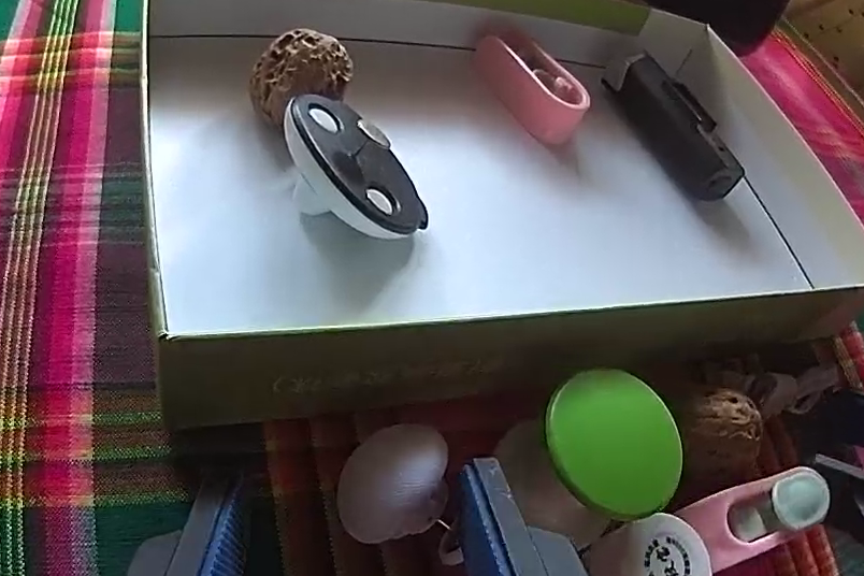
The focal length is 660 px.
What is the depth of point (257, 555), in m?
0.12
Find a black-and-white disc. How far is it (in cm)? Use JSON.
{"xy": [358, 166], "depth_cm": 16.2}
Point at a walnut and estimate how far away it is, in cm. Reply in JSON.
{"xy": [301, 69], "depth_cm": 17.1}
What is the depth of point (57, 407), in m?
0.13
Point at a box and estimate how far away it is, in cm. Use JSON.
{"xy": [460, 364], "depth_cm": 13.3}
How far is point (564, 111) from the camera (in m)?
0.21
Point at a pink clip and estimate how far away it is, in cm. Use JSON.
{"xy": [532, 87], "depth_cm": 21.2}
